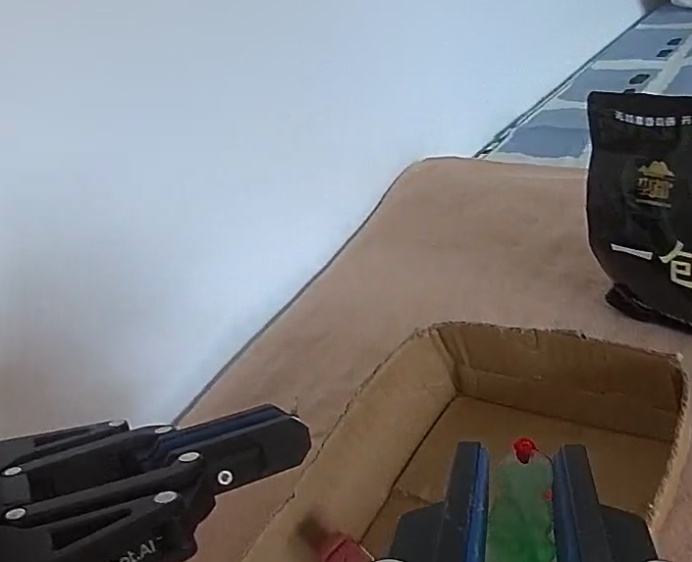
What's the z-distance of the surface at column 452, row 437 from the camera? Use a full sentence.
The image puts the surface at column 452, row 437 at a depth of 35.1 centimeters.
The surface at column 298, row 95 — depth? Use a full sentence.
Judging by eye, the surface at column 298, row 95 is 55.4 centimeters from the camera.
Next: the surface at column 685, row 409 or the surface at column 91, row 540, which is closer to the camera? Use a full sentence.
Between the surface at column 685, row 409 and the surface at column 91, row 540, the one more in the foreground is the surface at column 91, row 540.
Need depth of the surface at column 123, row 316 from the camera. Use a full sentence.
The surface at column 123, row 316 appears at a camera distance of 48.4 centimeters.
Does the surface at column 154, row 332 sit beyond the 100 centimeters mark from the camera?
No.
